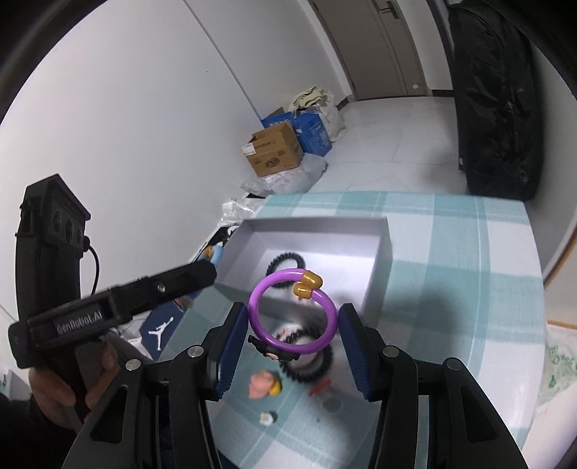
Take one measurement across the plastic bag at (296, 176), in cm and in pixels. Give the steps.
Physical span ≈ 44.3 cm
Endpoints: (254, 194), (326, 164)
Span in the image = √((326 − 254)² + (194 − 164)²) = 78 px
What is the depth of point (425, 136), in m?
1.083
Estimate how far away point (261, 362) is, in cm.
21.0
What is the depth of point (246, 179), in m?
1.220
